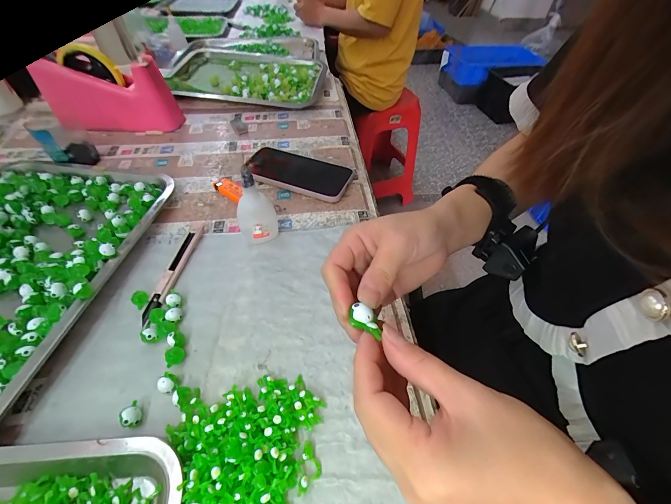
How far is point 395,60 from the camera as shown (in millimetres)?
1090

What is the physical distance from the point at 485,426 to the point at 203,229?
0.37 metres

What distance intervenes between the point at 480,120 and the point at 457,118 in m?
0.18

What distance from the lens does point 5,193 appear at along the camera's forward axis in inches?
16.30

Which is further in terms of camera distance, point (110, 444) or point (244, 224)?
point (244, 224)

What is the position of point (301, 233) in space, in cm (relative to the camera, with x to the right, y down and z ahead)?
(-4.3, -2.3, 39.6)

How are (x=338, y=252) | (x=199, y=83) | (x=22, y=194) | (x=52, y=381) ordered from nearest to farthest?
(x=338, y=252) < (x=52, y=381) < (x=22, y=194) < (x=199, y=83)

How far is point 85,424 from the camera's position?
0.845 ft

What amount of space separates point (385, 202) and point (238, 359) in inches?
54.82

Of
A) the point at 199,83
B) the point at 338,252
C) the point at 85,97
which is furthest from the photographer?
the point at 199,83

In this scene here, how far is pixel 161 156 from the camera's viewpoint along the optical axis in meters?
0.51

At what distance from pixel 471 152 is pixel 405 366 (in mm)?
2237

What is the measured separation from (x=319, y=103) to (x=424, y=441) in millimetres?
629

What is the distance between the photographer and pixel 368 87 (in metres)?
1.12

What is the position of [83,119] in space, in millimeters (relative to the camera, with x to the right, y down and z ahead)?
(-443, -232, 542)

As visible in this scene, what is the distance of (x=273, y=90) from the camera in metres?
0.62

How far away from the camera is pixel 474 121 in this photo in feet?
7.76

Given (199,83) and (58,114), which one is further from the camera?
(199,83)

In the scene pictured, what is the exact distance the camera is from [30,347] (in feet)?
0.91

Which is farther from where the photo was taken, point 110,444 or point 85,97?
point 85,97

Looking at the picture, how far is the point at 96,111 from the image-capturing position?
530 millimetres

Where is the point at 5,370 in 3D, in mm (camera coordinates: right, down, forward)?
(-281, 101, 263)
